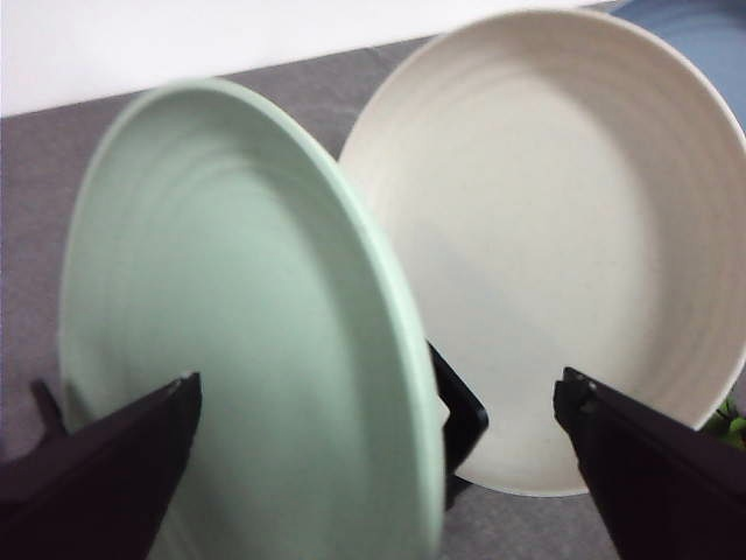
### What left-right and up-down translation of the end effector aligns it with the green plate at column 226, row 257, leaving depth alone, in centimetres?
left 5.4 centimeters, up 1.5 centimeters

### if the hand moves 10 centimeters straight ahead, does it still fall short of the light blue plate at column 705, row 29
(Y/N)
Y

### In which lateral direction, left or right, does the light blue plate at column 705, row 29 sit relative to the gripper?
right

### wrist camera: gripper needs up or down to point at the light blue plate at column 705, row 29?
up

